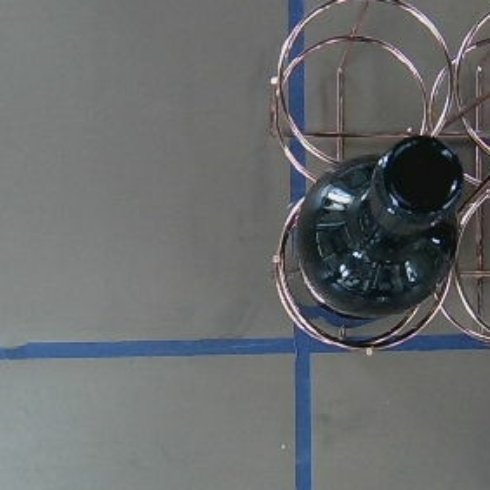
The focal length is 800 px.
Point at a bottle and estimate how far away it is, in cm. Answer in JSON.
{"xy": [403, 197], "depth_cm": 25.4}
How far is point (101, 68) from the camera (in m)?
0.501
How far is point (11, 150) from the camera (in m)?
0.501
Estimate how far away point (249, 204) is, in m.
0.506
